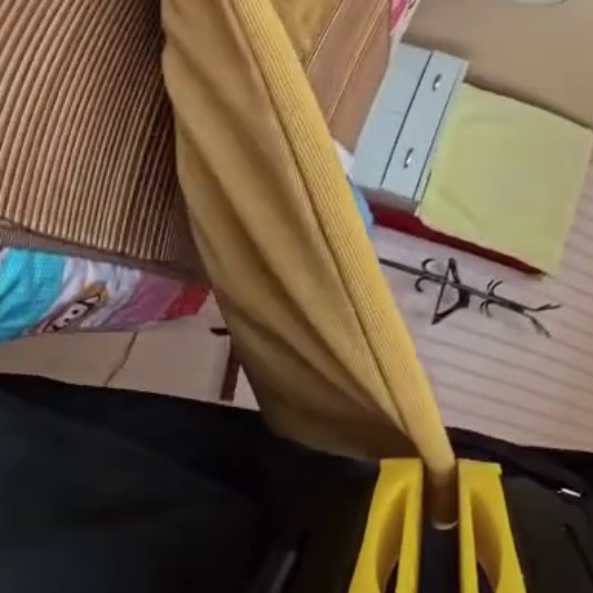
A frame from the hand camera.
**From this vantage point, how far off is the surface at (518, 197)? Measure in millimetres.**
2605

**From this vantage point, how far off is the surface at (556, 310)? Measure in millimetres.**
2767

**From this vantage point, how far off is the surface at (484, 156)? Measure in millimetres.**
2637

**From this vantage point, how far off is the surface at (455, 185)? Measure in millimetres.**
2677

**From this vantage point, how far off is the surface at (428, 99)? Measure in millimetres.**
2532

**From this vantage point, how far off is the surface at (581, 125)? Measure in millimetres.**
2523

